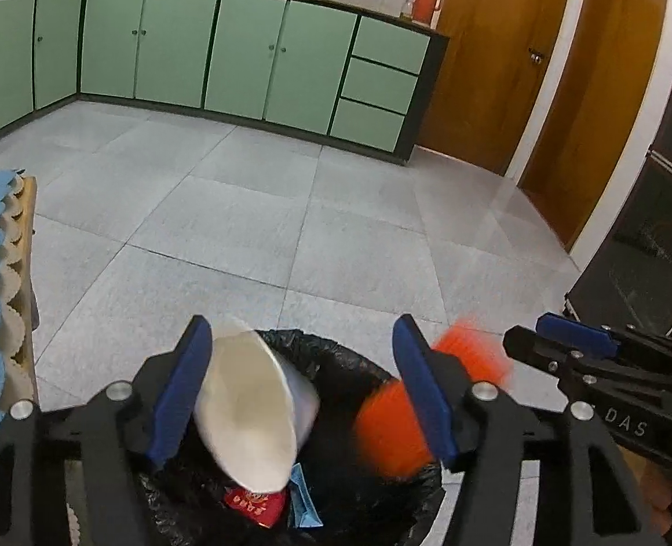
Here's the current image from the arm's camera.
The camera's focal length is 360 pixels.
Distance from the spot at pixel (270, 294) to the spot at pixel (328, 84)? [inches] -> About 49.3 in apart.
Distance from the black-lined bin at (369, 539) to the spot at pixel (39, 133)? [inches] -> About 81.7 in apart.
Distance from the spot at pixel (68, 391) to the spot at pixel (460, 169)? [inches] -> About 93.4 in apart.
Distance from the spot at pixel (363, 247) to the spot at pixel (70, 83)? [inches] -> About 80.1 in apart.
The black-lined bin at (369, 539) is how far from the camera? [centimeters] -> Its depth is about 34.5 cm.
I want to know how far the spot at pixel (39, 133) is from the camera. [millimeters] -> 1249 mm.
